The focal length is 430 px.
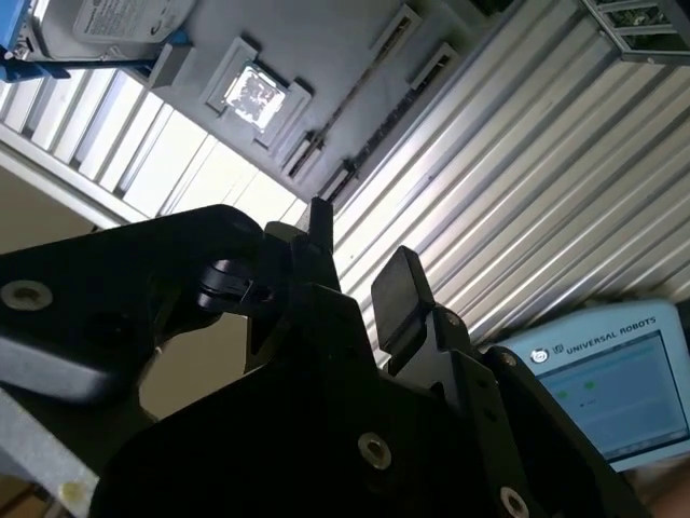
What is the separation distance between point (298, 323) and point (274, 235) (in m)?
0.034

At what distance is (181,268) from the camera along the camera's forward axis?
0.086 metres

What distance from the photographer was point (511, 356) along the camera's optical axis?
0.365 feet

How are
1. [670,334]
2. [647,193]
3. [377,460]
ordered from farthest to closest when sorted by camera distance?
[670,334], [647,193], [377,460]

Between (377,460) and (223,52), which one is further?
(223,52)

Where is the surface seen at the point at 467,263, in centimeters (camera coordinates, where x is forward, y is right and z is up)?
(39.0, 11.3, -0.5)

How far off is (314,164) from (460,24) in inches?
5.67

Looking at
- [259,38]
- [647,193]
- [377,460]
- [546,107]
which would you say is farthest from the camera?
[647,193]

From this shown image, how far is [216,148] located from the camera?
0.344m

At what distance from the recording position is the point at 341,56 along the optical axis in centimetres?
30.4

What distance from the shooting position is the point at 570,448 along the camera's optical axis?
8.5cm

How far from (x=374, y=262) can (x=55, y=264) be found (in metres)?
0.329

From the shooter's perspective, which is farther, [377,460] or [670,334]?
[670,334]

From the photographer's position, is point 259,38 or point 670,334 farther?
point 670,334

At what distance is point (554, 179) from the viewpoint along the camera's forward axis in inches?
13.92

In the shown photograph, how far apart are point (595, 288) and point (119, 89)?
0.449 meters

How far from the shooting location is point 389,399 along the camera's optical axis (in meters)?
0.082

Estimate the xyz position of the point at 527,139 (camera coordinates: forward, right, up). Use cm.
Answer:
(33.9, 14.7, 9.5)

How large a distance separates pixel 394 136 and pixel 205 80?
147mm

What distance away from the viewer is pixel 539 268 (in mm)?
393

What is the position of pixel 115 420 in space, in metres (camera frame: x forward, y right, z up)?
(0.064, -0.034, -0.024)

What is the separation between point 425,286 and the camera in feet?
0.436

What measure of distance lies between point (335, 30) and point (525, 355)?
32.1cm
